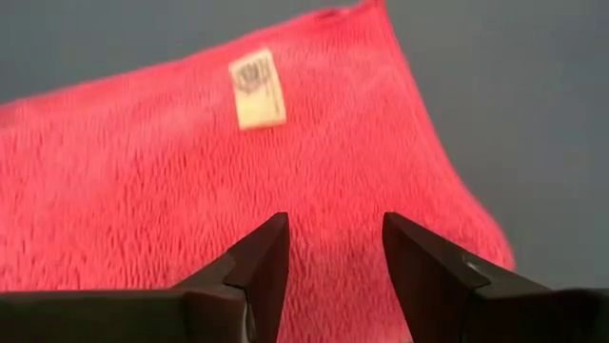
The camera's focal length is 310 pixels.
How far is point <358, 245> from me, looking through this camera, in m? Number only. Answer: 0.124
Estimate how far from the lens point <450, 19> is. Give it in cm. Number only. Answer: 16.5
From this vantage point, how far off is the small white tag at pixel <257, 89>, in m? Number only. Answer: 0.146
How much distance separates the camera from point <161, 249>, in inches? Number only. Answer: 4.9
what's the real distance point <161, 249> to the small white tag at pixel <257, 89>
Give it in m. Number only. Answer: 0.081
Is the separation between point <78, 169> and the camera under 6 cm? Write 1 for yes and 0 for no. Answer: 0
